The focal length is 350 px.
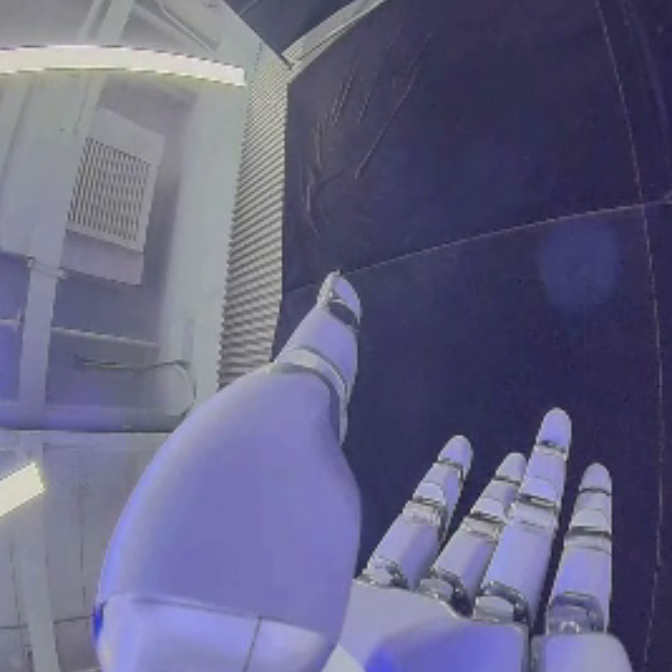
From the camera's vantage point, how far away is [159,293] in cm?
204.6

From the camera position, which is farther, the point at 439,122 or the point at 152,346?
the point at 152,346

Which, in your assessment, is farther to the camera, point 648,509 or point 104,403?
point 104,403

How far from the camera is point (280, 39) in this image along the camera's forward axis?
1145 millimetres

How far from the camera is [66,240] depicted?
65.07 inches

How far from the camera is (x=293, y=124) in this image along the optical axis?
1220mm

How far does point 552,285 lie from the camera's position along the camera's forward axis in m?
0.569

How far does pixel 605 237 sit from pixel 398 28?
805mm

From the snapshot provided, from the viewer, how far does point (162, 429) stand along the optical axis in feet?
5.813

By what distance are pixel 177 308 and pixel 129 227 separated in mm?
556

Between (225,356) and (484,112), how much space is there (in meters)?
1.222

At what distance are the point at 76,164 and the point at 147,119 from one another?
560mm

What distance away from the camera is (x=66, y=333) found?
1.680m

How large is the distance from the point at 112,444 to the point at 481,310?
1.897m

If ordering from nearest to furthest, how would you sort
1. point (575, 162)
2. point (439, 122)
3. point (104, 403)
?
point (575, 162), point (439, 122), point (104, 403)

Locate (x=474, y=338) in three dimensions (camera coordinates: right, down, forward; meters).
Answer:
(0.284, -0.001, 0.666)

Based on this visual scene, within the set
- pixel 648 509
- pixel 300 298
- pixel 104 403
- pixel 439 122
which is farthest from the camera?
pixel 104 403

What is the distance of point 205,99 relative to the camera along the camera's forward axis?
2055mm

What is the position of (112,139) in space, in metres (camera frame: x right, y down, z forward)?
(-1.401, -1.025, 1.785)

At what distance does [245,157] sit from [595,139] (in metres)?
1.375

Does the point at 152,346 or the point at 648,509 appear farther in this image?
the point at 152,346

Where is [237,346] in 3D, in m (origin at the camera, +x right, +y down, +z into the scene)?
(-0.403, 0.028, 1.364)

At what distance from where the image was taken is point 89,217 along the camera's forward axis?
1.733 m
